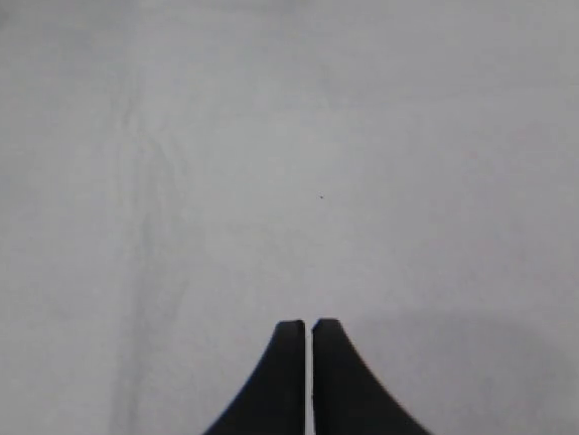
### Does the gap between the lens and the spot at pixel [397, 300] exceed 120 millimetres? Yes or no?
Yes

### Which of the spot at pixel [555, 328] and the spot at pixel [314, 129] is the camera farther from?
The spot at pixel [314, 129] is the farther one.

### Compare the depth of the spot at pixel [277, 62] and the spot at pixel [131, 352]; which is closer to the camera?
The spot at pixel [131, 352], it seems.

